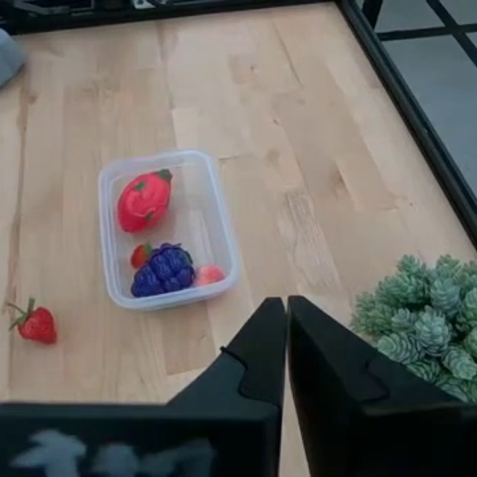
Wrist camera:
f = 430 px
Prompt: What width must the gripper clear to close on the red fruit seen at 143,198, in centimetres? Number only.
Response: 5.2

